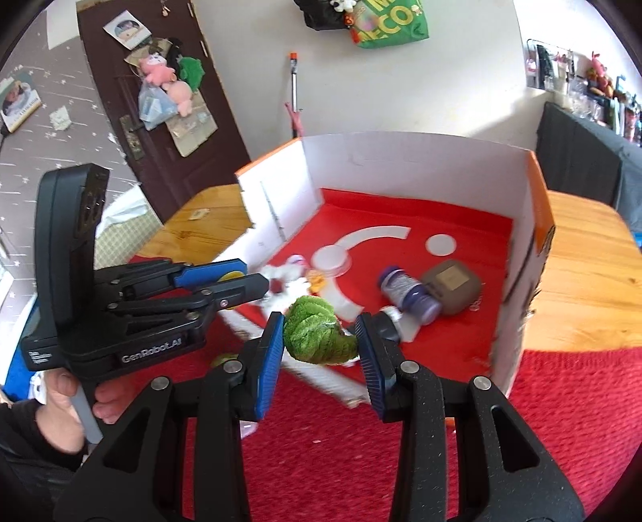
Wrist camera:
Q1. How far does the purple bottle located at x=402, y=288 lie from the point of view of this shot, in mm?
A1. 192 mm

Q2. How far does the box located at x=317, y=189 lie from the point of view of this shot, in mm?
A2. 330 mm

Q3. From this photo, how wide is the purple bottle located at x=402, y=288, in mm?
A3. 27 mm

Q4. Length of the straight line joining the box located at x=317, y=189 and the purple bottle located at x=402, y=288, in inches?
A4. 7.7 in

